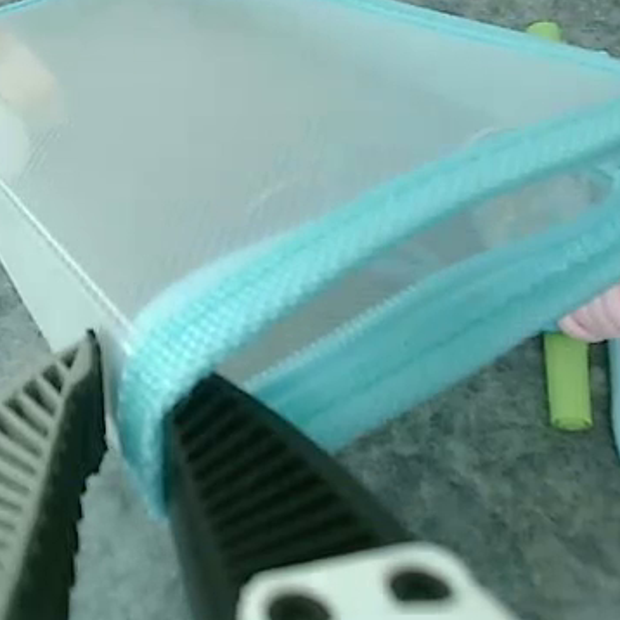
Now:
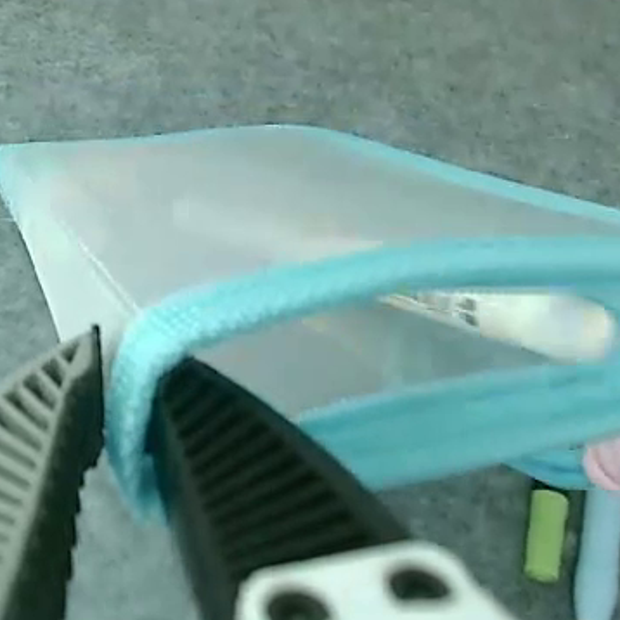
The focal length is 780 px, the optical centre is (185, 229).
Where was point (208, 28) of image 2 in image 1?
out of view
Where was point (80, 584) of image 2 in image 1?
hidden
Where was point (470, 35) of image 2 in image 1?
out of view
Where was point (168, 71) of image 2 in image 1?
out of view
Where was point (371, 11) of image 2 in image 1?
out of view
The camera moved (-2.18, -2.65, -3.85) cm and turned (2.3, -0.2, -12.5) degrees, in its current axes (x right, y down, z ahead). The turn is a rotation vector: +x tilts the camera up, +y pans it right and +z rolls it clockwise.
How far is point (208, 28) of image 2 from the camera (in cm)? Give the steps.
Same point in image 1: out of view, so can't triangulate
Depth ≈ 37.6 cm
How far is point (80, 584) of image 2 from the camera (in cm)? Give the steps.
Same point in image 1: hidden, so can't triangulate
Depth ≈ 22.3 cm
